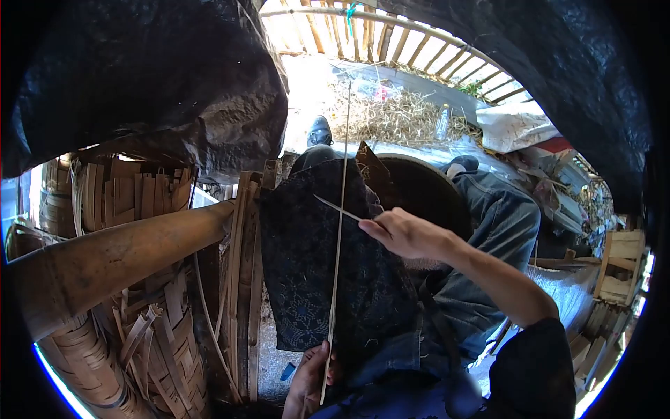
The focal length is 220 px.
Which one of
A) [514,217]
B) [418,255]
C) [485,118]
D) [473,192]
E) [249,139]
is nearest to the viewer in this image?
[418,255]

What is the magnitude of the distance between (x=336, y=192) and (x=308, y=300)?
0.18m

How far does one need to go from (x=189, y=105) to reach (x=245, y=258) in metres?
0.39

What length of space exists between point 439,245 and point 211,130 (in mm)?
706

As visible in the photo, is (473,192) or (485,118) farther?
(485,118)

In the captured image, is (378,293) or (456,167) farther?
(456,167)

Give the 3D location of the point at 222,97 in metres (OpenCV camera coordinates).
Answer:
(-0.292, -0.276, 0.474)

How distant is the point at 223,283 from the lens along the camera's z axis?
0.48 m

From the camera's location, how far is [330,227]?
0.34 meters

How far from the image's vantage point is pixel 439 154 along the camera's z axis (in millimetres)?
885

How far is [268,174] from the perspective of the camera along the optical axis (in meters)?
0.42

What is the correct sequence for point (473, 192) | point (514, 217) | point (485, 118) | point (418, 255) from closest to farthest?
point (418, 255) → point (514, 217) → point (473, 192) → point (485, 118)

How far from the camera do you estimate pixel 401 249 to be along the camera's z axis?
0.30 m

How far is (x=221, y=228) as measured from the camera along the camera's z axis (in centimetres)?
39.0

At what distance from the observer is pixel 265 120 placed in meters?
0.56

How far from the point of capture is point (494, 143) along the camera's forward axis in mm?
831

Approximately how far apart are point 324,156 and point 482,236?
0.40 meters

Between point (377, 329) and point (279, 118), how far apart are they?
0.56m

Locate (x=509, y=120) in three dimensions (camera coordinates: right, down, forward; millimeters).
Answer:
(811, -363, 664)

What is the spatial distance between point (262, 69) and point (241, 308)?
562mm

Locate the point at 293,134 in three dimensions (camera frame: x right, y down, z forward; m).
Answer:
(-0.178, -0.318, 0.984)

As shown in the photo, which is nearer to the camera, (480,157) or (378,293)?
(378,293)

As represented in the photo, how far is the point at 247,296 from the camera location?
1.502 ft
